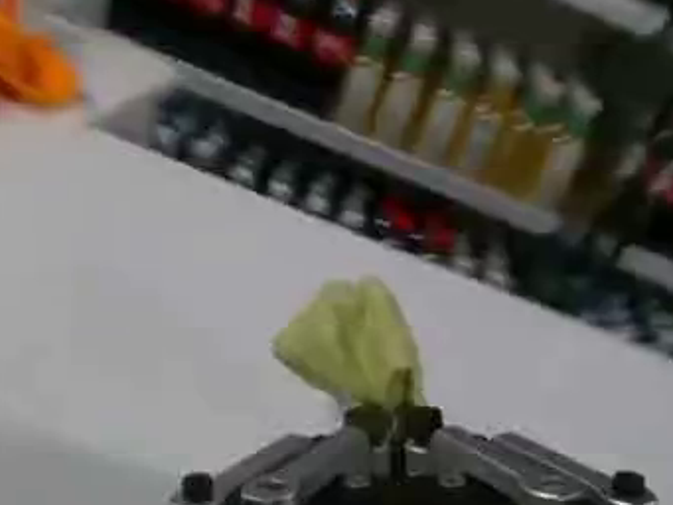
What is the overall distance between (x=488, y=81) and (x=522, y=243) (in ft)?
1.25

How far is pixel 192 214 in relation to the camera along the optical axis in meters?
0.55

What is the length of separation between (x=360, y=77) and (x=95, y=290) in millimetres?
766

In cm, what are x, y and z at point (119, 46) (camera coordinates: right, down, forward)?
(-28.6, -27.2, 86.7)

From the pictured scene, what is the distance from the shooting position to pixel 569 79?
3.876 ft

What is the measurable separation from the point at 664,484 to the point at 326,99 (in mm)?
835

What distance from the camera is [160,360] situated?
391 millimetres

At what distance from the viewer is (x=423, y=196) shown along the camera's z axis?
1272mm

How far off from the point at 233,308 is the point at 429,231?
2.574 feet

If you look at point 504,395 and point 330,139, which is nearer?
point 504,395

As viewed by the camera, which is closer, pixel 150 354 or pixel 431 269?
pixel 150 354

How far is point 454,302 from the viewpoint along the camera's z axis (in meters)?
0.59

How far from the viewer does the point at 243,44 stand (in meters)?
1.13

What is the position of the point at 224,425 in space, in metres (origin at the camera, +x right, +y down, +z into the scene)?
(-0.063, 0.097, 0.365)

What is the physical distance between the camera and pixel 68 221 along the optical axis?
47.8 cm

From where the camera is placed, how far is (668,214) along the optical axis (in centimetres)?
112.7

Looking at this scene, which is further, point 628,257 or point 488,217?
point 488,217
